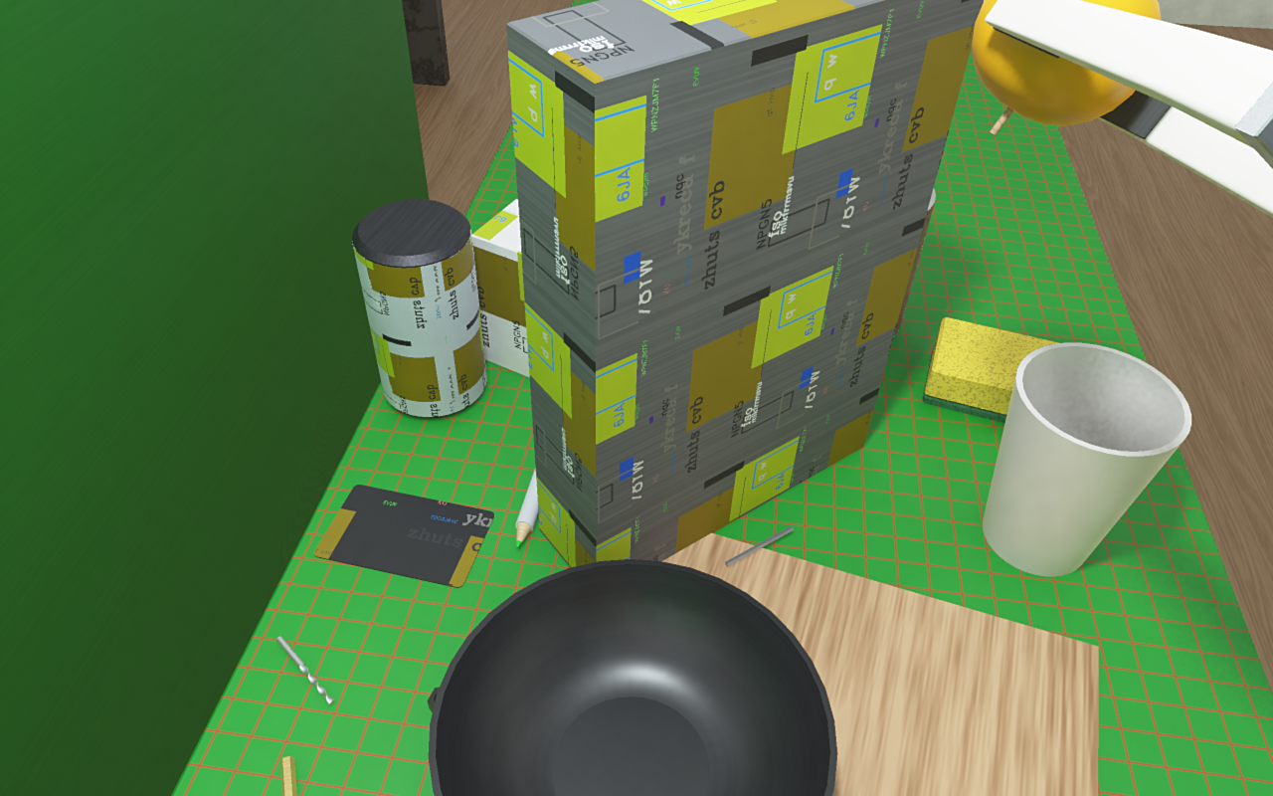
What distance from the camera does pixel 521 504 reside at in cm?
55.2

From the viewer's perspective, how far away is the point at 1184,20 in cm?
269.2

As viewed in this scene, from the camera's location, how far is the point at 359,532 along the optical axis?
1.750 ft

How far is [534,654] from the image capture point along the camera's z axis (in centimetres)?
45.6

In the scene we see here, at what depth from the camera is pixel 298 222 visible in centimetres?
102.8

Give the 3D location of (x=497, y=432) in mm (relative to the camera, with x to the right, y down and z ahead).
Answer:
(-86, 21, 595)

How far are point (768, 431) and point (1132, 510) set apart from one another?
0.756 ft

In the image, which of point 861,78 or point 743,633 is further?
point 743,633

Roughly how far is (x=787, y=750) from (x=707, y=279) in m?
0.209

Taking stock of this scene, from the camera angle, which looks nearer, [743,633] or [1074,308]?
[743,633]

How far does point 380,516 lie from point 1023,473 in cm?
34.6

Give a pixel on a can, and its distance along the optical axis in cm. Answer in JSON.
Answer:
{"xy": [423, 305], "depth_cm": 53.8}

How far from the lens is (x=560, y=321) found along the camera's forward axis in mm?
406

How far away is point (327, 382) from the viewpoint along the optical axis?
1152 mm

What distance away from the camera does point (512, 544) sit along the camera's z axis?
53.1cm

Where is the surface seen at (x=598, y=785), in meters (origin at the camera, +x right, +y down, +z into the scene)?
(-0.017, 0.172, 0.427)

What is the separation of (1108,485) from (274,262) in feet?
2.672

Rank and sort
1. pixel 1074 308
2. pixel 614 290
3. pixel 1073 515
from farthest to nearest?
pixel 1074 308 → pixel 1073 515 → pixel 614 290
